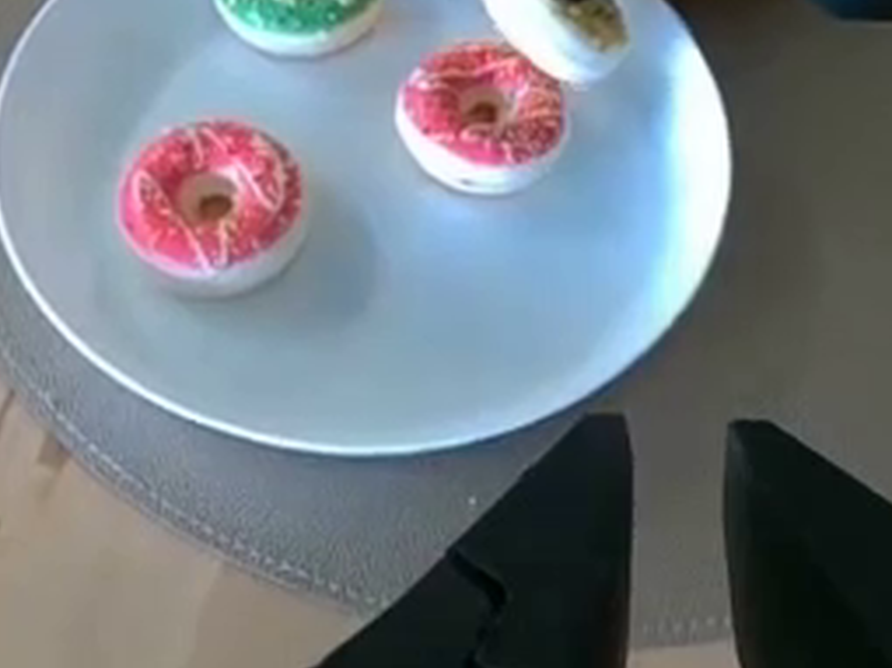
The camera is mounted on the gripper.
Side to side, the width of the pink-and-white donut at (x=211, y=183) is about 0.047 metres.
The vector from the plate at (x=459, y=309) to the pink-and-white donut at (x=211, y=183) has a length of 0.075 metres.
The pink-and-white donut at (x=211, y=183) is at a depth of 0.306 metres.
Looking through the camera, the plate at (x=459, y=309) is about 0.314 metres away.
